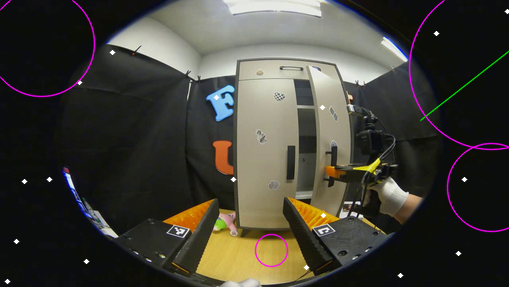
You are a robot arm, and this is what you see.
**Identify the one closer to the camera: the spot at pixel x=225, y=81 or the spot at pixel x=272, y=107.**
spot at pixel x=272, y=107

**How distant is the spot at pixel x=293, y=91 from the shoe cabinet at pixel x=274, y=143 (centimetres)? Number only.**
27.1

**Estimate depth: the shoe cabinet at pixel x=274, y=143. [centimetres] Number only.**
48.7

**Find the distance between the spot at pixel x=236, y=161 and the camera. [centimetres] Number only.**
50.0

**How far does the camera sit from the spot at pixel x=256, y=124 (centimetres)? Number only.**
49.3

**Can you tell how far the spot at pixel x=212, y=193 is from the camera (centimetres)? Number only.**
104.1

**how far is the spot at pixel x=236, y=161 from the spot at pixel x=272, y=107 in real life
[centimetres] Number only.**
28.6

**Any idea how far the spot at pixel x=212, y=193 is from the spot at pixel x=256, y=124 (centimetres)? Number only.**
89.2

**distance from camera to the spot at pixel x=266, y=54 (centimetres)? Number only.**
118.6

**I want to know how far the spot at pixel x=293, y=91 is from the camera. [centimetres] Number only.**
48.0

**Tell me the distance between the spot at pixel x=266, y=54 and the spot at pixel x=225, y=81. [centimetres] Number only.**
72.4

